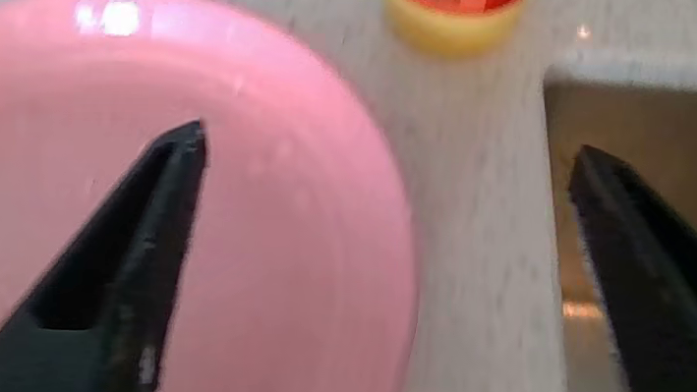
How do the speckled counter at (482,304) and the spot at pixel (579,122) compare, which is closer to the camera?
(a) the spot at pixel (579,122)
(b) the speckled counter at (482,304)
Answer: b
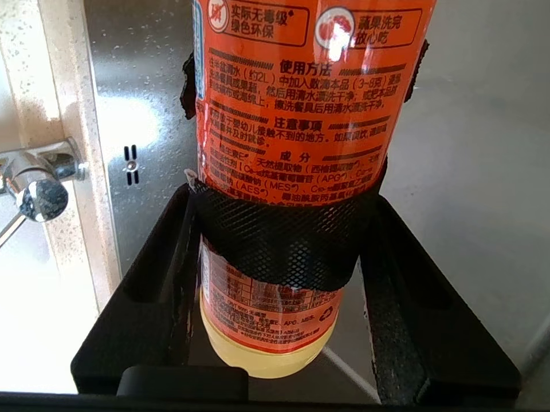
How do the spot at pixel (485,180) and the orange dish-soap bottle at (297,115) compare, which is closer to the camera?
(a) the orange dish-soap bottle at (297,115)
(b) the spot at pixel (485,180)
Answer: a
